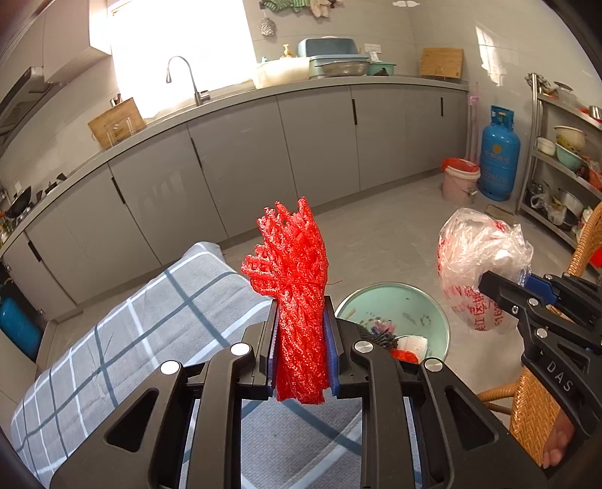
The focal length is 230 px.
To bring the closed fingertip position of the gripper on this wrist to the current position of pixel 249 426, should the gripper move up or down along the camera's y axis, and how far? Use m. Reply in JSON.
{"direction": "down", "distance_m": 0.157}

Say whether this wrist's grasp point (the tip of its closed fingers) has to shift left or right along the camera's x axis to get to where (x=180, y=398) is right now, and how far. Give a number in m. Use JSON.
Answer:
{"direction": "left", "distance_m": 0.037}

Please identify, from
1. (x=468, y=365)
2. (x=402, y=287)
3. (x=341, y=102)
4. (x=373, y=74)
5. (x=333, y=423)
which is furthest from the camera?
(x=373, y=74)

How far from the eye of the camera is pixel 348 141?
1155mm

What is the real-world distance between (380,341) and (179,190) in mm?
1024

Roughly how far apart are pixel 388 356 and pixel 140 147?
1127mm

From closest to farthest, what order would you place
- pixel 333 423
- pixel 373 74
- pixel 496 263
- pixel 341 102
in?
1. pixel 496 263
2. pixel 333 423
3. pixel 341 102
4. pixel 373 74

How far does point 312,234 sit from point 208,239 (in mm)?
1170

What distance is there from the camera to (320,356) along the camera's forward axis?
84 mm

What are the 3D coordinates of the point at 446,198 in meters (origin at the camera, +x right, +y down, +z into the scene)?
(0.968, -0.314, 1.272)

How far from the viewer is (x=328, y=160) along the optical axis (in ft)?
3.887

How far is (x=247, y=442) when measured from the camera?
0.175 meters

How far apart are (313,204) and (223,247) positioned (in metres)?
0.568

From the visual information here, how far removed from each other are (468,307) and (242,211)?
1.144 metres

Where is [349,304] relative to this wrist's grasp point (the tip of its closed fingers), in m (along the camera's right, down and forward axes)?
(0.095, 0.071, 0.288)

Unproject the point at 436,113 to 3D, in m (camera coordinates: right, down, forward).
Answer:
(0.969, -0.936, 1.223)

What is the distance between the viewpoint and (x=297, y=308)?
95 millimetres

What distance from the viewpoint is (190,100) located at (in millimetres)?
1160

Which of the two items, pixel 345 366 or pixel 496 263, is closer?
pixel 345 366

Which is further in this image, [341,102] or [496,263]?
[341,102]

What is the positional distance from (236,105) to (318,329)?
3.436 ft

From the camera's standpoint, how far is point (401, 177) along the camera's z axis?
143.1cm

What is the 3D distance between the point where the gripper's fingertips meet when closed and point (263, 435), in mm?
172

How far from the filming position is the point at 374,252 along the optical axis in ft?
3.514

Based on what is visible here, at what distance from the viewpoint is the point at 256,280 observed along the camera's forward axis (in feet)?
0.386

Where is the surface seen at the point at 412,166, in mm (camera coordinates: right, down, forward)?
(799, -564, 1414)

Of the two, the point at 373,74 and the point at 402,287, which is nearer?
the point at 402,287
